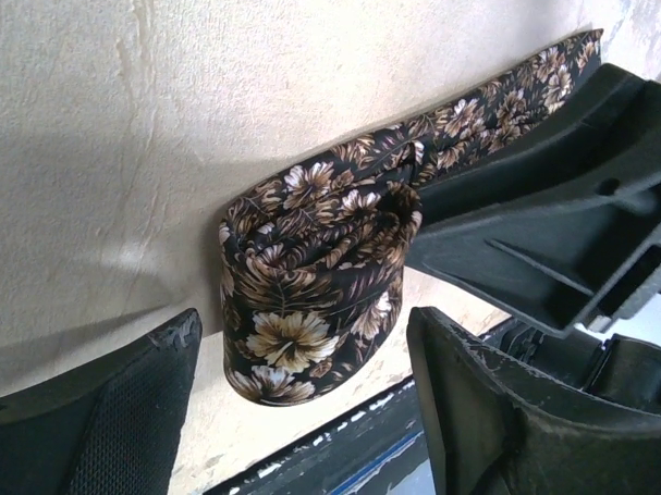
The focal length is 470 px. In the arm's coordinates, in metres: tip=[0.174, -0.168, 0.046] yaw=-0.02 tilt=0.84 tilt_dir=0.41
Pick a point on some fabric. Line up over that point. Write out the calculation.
Fabric: at (319, 227)
Going straight down, the gripper lands at: (313, 317)
Offset right in the picture ~ 0.023 m
Offset up in the picture ~ 0.015 m
Picture right, in the arm's axes = (cos(yaw), sin(yaw)) = (cos(-0.02), sin(-0.02)) = (1.000, -0.020)
Picture up, in the arm's axes = (-sin(yaw), cos(yaw)) = (0.020, 1.000)
Move = offset right * picture right + offset up * picture up = 0.023 * (1.000, -0.020) + 0.015 * (0.020, 1.000) = (0.023, 0.015) m
Goal = tip + move = (0.174, -0.168) + (0.023, 0.015) = (0.197, -0.153) m
Length of the move = sqrt(0.023**2 + 0.015**2) = 0.027 m
Already lined up (within 0.02 m)? 0.027 >= 0.02, so no
